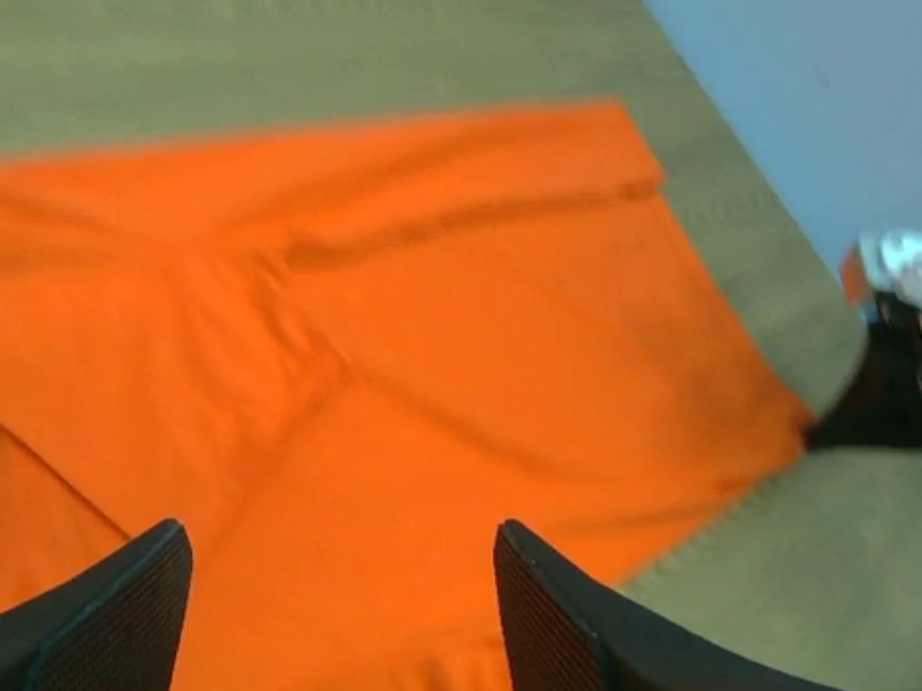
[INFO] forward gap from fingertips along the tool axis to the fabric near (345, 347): 23.1 cm
